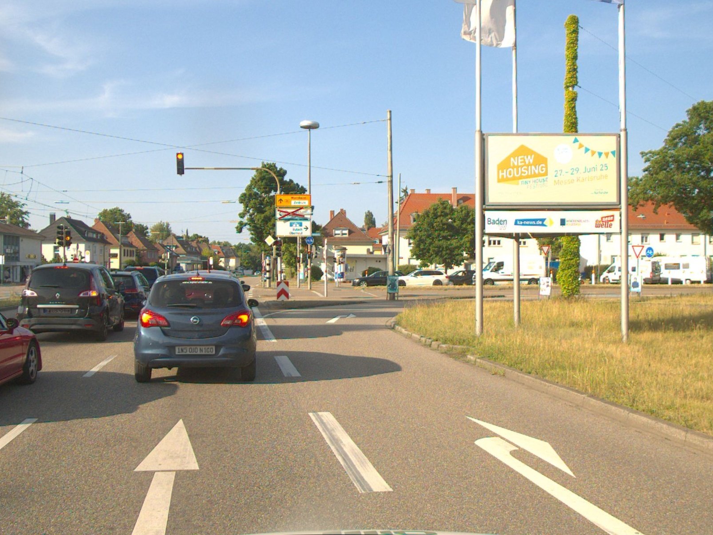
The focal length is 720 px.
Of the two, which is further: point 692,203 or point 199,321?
point 692,203

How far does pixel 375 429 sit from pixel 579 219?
1032 centimetres

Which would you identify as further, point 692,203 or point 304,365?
point 692,203

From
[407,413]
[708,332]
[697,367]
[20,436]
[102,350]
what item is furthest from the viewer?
[708,332]

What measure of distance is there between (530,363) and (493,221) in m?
4.96

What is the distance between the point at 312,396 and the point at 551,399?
309 centimetres

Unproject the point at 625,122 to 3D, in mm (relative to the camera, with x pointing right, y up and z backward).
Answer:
(5971, 3053, -16062)

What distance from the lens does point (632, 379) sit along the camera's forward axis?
1000cm

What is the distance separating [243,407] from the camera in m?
8.32

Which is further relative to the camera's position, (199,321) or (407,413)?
(199,321)

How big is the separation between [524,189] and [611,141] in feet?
7.20

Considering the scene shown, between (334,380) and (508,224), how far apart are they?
6922 millimetres

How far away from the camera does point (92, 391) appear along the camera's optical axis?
9.15m

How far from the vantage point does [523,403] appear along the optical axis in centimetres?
896

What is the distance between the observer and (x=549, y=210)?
56.1 feet

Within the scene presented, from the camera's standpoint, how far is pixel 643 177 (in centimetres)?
5903

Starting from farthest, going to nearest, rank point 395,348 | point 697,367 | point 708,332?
1. point 708,332
2. point 395,348
3. point 697,367

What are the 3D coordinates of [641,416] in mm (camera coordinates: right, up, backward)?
(3070, -1529, -7833)

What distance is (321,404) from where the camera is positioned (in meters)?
8.50

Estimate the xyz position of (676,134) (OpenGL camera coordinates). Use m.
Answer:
(24.51, 9.70, -55.62)

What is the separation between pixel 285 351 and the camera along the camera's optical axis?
14096 mm

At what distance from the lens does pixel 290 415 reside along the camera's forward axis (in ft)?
25.9

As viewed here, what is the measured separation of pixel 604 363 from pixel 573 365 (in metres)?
1.19
